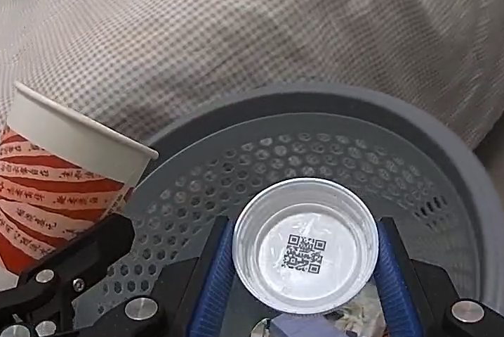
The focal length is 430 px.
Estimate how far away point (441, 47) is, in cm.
47.9
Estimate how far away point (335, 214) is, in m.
0.127
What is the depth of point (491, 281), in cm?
15.9
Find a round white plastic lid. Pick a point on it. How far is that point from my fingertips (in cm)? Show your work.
Where the fingertips would meet: at (308, 239), depth ~ 12.9 cm
Round white plastic lid: at (305, 238), depth ~ 12.7 cm
Ahead = object depth - fingertip depth = 12.7 - 12.9 = -0.2 cm
Right of the fingertips ~ -0.1 cm
Down from the fingertips ~ -0.1 cm
Distance = sqrt(ahead**2 + right**2 + down**2) = sqrt((-0.2)**2 + (-0.1)**2 + (-0.1)**2) = 0.2 cm
